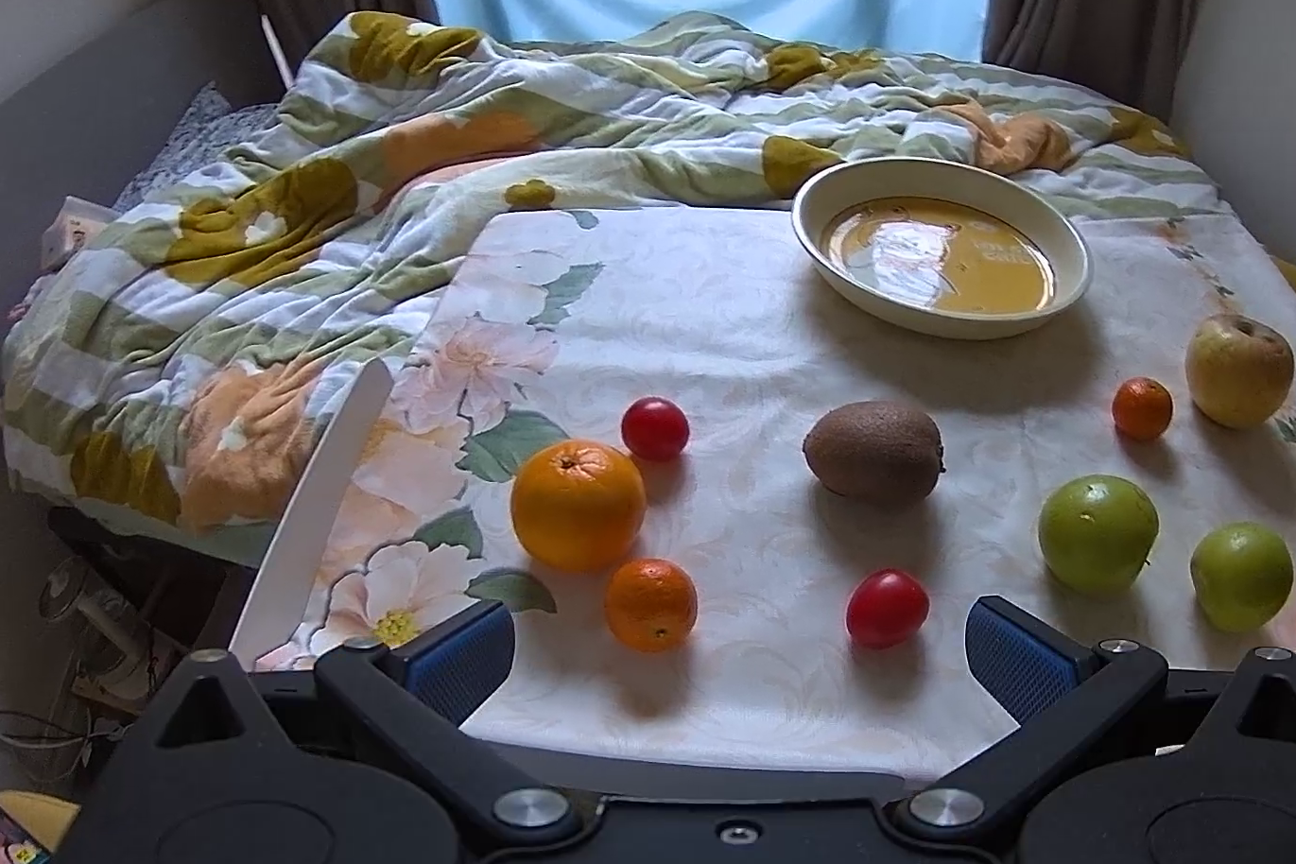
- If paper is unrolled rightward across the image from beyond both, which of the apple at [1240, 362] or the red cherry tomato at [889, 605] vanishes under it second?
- The apple.
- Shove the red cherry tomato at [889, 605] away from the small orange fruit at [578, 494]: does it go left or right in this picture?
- Right.
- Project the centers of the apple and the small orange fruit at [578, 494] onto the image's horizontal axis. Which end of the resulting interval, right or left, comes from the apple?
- Right.
